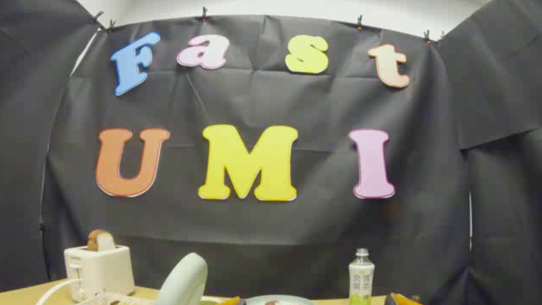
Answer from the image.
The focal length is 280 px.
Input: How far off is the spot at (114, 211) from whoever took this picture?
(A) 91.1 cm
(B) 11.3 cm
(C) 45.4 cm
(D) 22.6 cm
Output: (A)
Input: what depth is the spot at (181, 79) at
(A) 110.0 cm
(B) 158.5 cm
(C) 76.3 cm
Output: (A)
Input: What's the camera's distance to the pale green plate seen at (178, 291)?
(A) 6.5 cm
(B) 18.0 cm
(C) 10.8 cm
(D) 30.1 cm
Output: (D)
